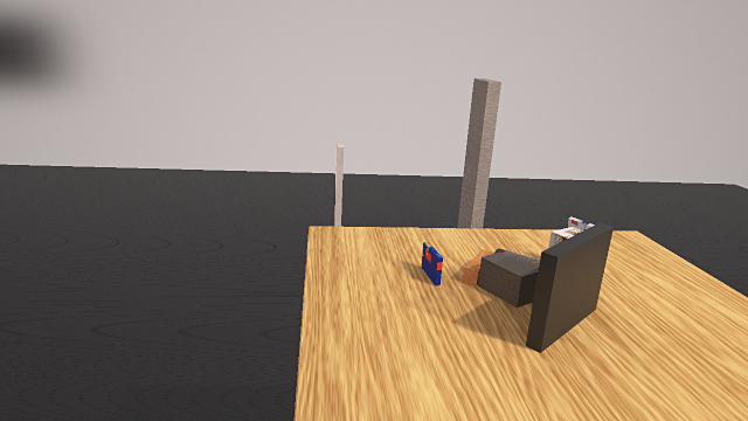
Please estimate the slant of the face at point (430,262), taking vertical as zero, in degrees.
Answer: 0°
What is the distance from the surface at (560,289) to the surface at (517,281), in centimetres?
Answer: 12.5 centimetres
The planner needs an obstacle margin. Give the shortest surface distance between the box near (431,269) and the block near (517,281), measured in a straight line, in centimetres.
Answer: 6.8 centimetres
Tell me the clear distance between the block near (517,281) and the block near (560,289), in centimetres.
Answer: 5.8 centimetres
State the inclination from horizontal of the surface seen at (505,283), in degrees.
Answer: 90°
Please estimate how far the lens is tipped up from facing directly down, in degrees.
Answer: 72°
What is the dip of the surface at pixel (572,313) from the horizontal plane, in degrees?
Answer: 90°
